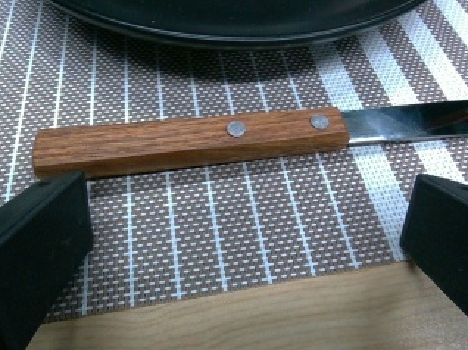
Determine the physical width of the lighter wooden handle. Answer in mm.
14
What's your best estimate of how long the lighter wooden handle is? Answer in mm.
98
